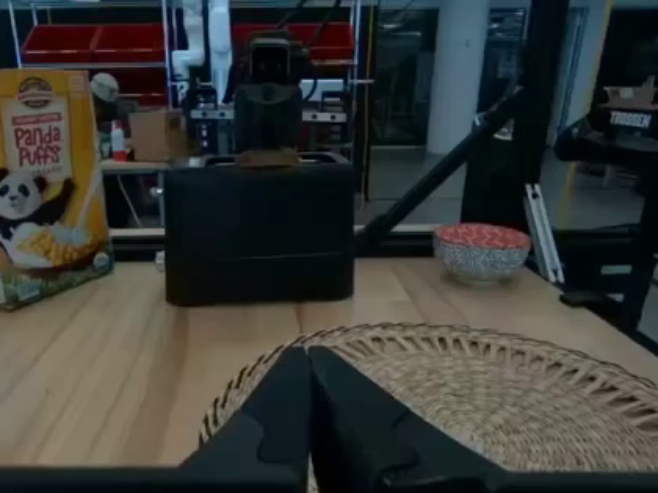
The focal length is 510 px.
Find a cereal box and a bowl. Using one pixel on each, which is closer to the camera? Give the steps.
Cereal box: pixel (19, 133), depth ≈ 56.4 cm
Bowl: pixel (481, 251), depth ≈ 62.2 cm
Comparison: 56.4 < 62.2
Closer: cereal box
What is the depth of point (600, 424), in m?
0.382
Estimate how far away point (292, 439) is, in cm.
6.7
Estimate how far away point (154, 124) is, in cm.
267.8
